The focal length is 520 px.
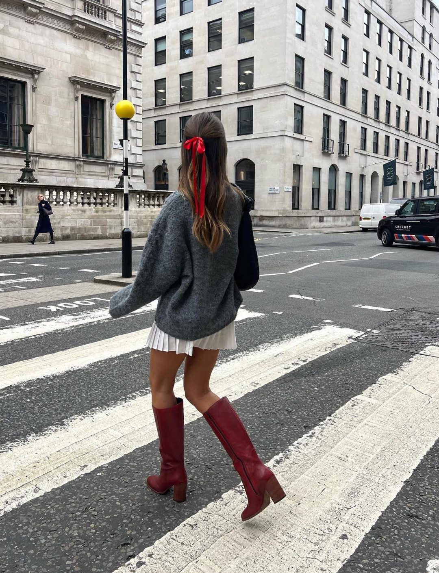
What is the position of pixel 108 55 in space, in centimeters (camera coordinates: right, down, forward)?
(-575, -1196, 2709)

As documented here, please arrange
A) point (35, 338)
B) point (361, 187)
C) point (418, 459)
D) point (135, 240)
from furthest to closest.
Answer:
1. point (361, 187)
2. point (135, 240)
3. point (35, 338)
4. point (418, 459)

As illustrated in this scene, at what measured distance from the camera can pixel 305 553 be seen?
2.38 m

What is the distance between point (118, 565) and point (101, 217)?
69.9 feet

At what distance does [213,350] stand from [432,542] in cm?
139

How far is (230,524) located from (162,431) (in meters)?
0.57

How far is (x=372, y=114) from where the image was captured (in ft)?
163

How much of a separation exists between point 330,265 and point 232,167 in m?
28.7

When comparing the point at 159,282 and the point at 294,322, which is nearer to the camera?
the point at 159,282

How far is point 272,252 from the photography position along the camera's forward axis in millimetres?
17391

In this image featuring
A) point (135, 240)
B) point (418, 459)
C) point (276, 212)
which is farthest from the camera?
point (276, 212)

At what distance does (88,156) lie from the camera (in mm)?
26609

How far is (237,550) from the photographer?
2391mm

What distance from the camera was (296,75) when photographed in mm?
38875

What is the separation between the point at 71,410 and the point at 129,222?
2103cm

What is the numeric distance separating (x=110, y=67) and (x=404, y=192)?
40.5 metres

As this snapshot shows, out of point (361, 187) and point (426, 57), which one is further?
point (426, 57)

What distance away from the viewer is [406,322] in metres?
7.20

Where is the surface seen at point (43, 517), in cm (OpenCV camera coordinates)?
(-89, 116, 264)

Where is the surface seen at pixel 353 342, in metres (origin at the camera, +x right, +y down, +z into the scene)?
(1.55, 0.65, 6.09)

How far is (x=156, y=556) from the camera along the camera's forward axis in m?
2.35

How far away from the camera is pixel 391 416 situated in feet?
13.0

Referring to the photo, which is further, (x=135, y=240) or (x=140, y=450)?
(x=135, y=240)
